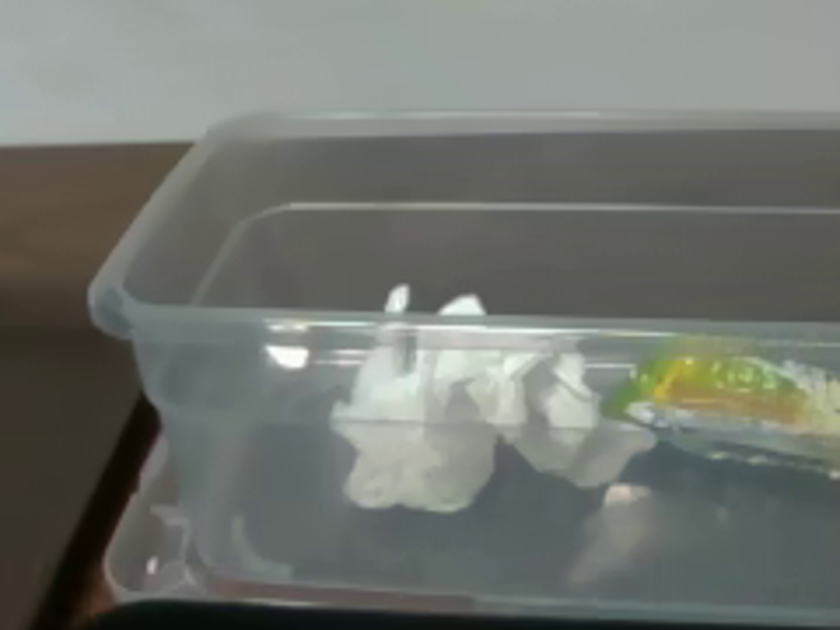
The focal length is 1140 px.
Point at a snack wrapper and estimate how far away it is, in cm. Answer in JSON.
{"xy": [733, 407], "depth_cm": 28.2}
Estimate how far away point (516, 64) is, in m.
0.595
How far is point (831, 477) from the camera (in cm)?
29.6
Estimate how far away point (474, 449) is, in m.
0.296
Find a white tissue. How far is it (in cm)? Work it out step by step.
Location: (474, 390)
Edge pixels: (334, 418), (600, 418)
Apparent size = 600 − 334 = 266 px
True size ≈ 6.8 cm
Distance = focal length × true size / apparent size = 1140 × 6.8 / 266 = 29.1 cm
